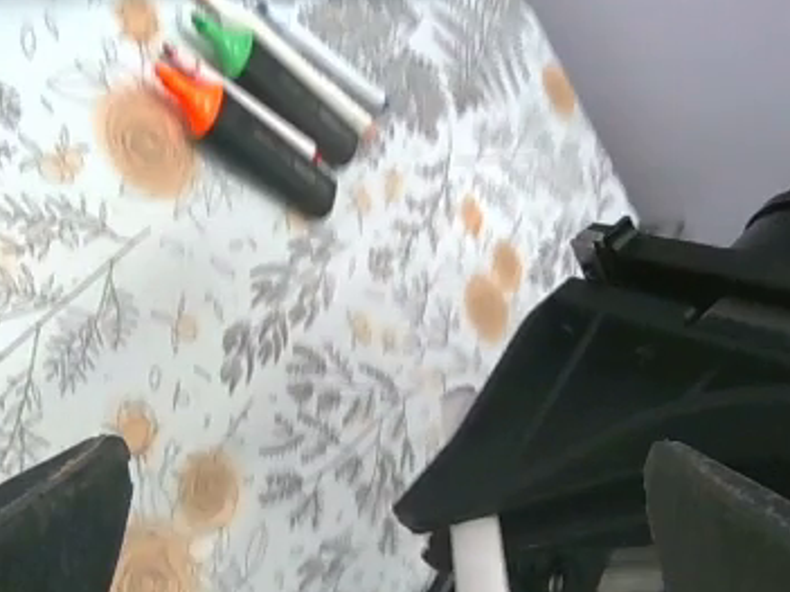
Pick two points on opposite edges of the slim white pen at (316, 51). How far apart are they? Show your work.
Physical size ≈ 8.4 cm
Edge pixels: (257, 3), (384, 107)
Size in pixels = √((384 − 257)² + (107 − 3)²) = 164 px
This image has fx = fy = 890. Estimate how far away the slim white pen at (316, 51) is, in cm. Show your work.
Depth = focal length × physical size ÷ size in pixels = 890 × 8.4 ÷ 164 = 45.6 cm
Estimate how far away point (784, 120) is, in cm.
64.2
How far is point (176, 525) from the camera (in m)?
0.325
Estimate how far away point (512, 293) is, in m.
0.528
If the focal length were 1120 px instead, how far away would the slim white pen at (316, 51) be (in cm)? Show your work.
Depth = focal length × physical size ÷ size in pixels = 1120 × 8.4 ÷ 164 = 57.4 cm
